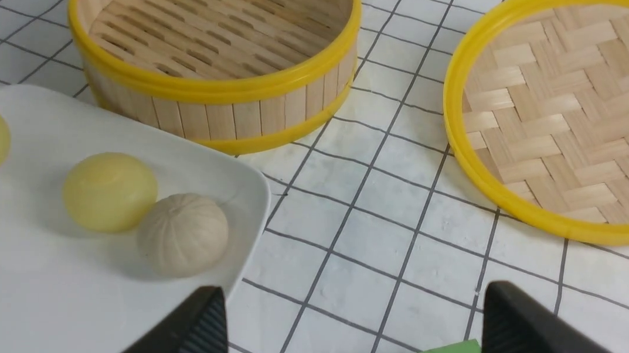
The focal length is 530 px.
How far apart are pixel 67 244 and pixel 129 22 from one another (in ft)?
0.68

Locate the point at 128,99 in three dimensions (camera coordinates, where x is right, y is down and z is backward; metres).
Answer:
(-0.131, -0.054, -0.380)

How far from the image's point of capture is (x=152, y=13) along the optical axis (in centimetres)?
46.9

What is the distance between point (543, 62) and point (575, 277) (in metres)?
0.17

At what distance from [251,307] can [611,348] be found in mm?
217

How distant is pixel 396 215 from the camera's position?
0.37 metres

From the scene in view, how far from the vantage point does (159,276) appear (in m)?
0.33

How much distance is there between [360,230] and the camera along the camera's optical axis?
0.36m

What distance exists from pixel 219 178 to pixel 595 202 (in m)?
0.26

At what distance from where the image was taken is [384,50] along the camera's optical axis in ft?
1.61

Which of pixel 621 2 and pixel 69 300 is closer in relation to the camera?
pixel 69 300

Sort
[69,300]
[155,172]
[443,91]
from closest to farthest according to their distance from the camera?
[69,300]
[155,172]
[443,91]

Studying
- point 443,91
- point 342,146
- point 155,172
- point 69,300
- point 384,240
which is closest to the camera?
point 69,300

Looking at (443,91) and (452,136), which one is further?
(443,91)

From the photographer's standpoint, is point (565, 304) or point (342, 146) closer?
point (565, 304)

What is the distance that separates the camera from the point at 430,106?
17.44 inches

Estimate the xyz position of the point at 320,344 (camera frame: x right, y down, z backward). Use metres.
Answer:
(0.003, 0.098, -0.308)

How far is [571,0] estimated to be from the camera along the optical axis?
427 mm

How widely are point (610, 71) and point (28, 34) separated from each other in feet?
1.63

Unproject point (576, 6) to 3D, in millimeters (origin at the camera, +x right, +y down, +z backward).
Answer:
(211, -137, -427)

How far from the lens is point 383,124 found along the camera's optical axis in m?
0.43

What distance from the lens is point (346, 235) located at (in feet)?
1.17

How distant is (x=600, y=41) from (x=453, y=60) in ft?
0.39
